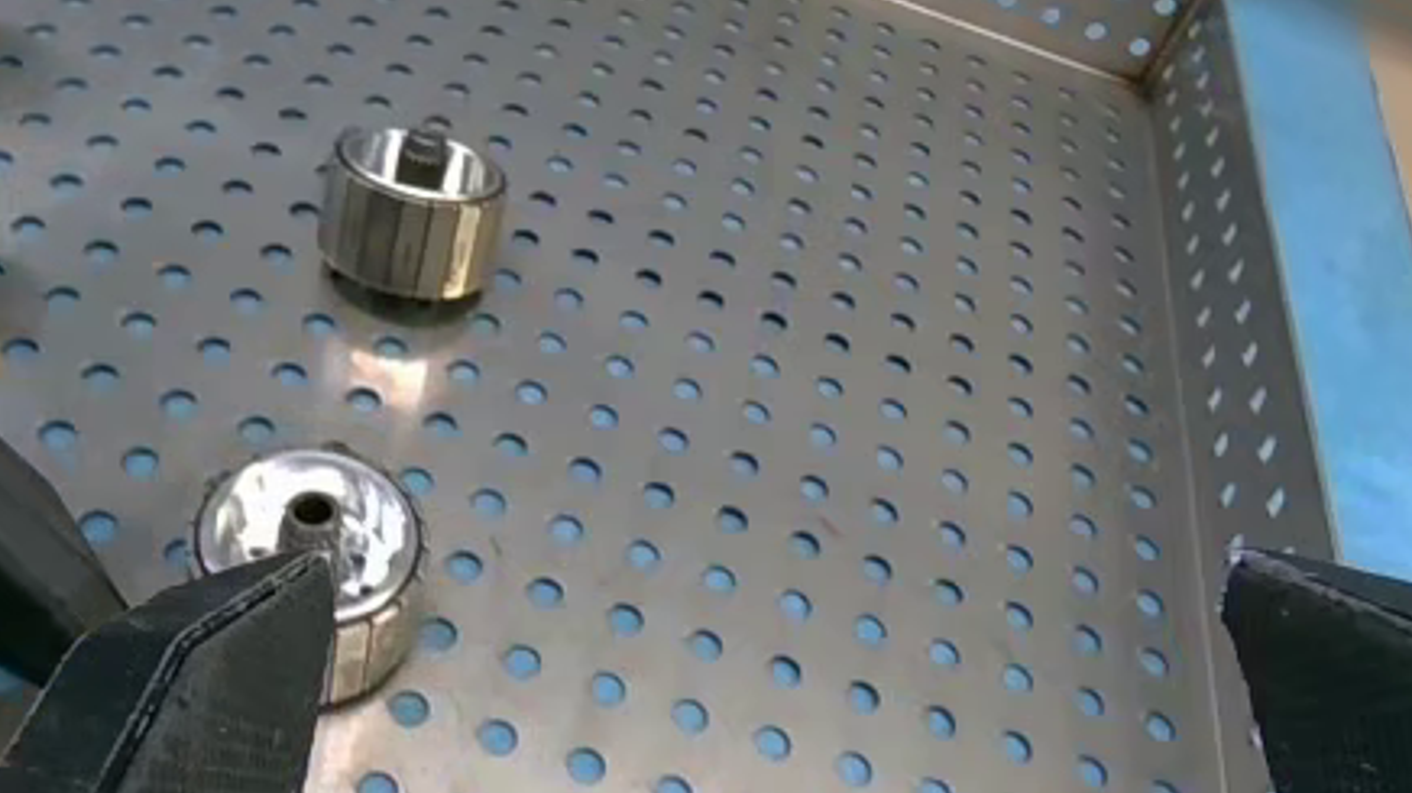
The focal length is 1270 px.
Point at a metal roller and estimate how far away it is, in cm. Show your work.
Location: (409, 215)
Edge pixels: (326, 198), (500, 223)
Size in pixels = √((500 - 326)² + (223 - 198)²) = 176 px
Actual size ≈ 3.4 cm
Depth = focal length × actual size / size in pixels = 1270 × 3.4 / 176 = 24.5 cm
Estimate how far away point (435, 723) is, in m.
0.208
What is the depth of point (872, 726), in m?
0.230
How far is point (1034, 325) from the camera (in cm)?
31.5
